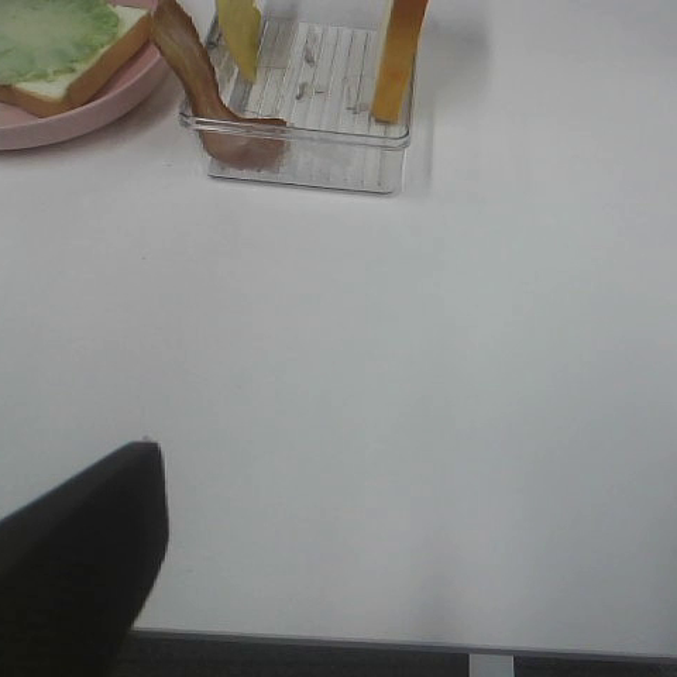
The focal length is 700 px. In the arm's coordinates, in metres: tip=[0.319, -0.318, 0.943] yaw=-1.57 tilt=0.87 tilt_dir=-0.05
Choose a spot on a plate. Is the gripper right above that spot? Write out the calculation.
Plate: at (11, 127)
Going straight down, the gripper lands at: (396, 623)
Offset right in the picture ≈ -0.226 m
Offset up in the picture ≈ 0.263 m
Picture right, in the arm's axes = (cos(yaw), sin(yaw)) = (cos(-1.57), sin(-1.57)) = (0.001, -1.000)
Picture up, in the arm's axes = (-sin(yaw), cos(yaw)) = (1.000, 0.001)
Move = offset right × picture right + offset up × picture up = -0.226 × (0.001, -1.000) + 0.263 × (1.000, 0.001) = (0.263, 0.226) m
Target = tip + move = (0.319, -0.318) + (0.263, 0.226) = (0.582, -0.092) m
Distance to move = √(0.263² + 0.226²) = 0.347 m
Lined up (within 0.02 m)? 0.347 ≥ 0.02, so no
